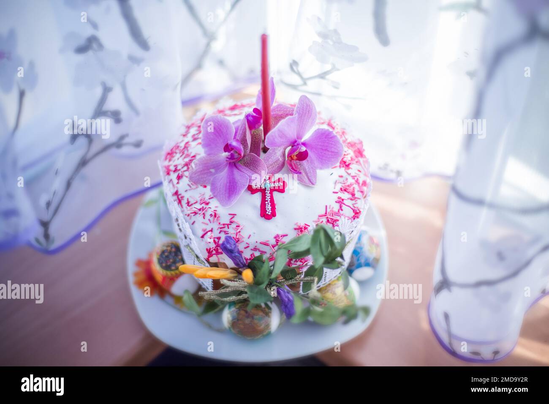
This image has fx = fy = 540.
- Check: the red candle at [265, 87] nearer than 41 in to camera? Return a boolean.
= true
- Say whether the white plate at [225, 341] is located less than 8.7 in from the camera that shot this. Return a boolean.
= false
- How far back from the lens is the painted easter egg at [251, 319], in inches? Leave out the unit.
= 19.2
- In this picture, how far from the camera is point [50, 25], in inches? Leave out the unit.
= 18.5
